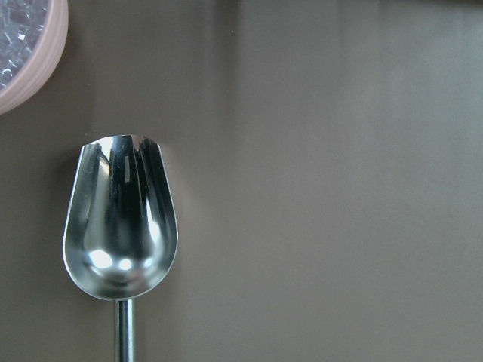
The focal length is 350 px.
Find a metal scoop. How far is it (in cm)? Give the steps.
Position in the image: (121, 218)
Opposite edges: (63, 235), (174, 258)
Size in the image = sqrt((174 - 63)**2 + (258 - 235)**2) = 113 px
Actual size ~ 9.7 cm
Depth = focal length * actual size / size in the image = 350 * 9.7 / 113 = 30.0 cm
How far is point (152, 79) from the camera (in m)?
0.33
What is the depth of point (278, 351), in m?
0.35
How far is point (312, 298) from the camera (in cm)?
34.9
